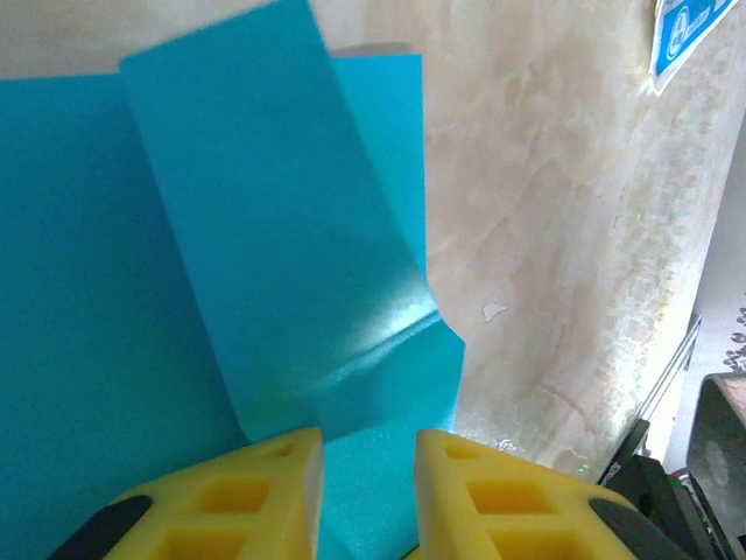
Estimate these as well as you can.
Q: Can you see if the paper plane at pixel x=280, y=233 is left of the fingertips?
A: yes
Q: Which direction, up or down in its own view, must the hand go to point right at the paper plane at pixel x=280, y=233?
A: up
